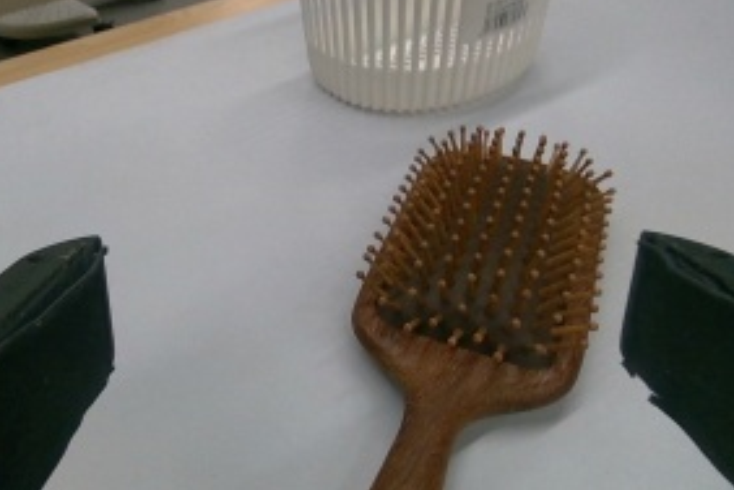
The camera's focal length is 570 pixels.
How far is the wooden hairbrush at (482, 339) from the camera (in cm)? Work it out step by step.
True size ≈ 7.9 cm
Endpoints: (353, 322), (583, 353)
Size in pixels = √((583 − 353)² + (353 − 322)²) = 232 px
Distance = focal length × true size ÷ size in pixels = 570 × 7.9 ÷ 232 = 19.4 cm
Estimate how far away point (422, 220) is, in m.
0.236
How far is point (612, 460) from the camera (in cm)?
18.0
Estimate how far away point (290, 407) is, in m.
0.203
